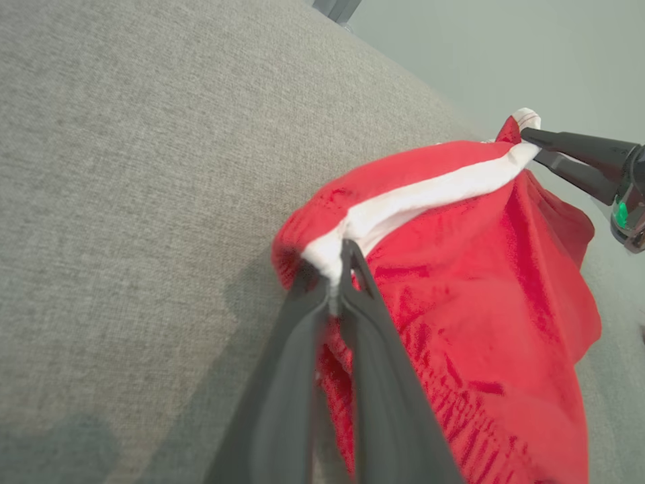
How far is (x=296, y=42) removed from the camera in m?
0.209

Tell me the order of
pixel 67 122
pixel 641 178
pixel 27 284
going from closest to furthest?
pixel 27 284, pixel 67 122, pixel 641 178

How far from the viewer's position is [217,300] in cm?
11.5

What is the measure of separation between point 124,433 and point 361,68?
0.834 ft

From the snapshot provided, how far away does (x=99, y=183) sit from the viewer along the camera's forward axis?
0.109 m

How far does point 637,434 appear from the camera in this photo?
9.94 inches

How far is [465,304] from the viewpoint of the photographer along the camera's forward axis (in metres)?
0.174

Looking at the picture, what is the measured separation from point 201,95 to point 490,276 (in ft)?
0.629

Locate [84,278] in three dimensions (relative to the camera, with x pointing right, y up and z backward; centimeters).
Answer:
(-7.1, -1.1, -9.7)

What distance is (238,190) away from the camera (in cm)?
13.6

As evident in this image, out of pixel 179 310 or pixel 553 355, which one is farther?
pixel 553 355

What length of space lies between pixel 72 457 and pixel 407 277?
14.1cm

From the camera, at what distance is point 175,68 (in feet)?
0.474

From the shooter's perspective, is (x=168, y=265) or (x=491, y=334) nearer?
(x=168, y=265)

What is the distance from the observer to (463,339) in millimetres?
163

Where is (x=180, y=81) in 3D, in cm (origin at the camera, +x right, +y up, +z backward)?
(-6.4, 7.2, -14.3)

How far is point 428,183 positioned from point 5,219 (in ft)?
0.550

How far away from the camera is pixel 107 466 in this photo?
85 mm

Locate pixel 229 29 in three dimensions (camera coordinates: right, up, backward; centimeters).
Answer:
(-5.2, 12.0, -17.8)

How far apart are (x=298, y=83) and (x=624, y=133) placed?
98.7 cm

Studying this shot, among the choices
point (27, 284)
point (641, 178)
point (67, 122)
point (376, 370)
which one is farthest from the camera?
point (641, 178)

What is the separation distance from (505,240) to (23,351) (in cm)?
26.2

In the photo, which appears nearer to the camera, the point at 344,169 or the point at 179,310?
the point at 179,310
